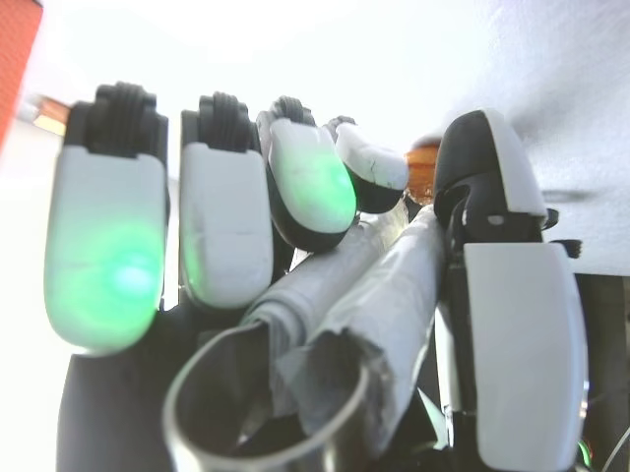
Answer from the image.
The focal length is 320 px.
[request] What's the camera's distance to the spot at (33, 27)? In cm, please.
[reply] 13.1cm
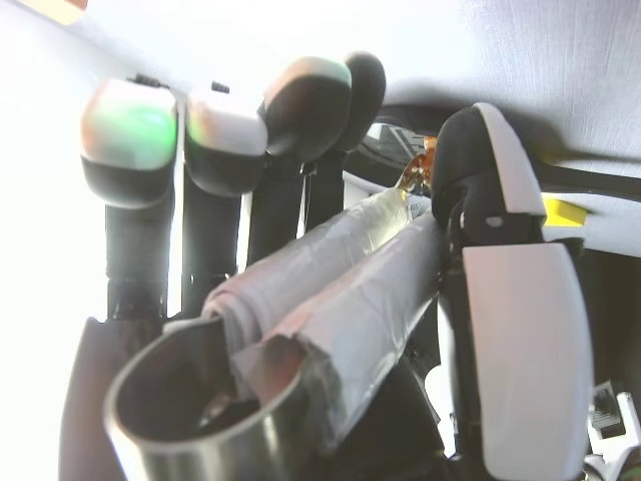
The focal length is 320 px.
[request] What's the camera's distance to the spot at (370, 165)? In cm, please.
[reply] 27.1cm
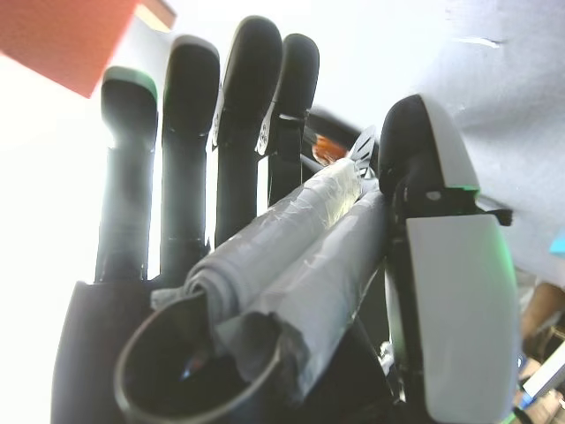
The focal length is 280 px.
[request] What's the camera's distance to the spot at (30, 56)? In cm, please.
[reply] 10.3cm
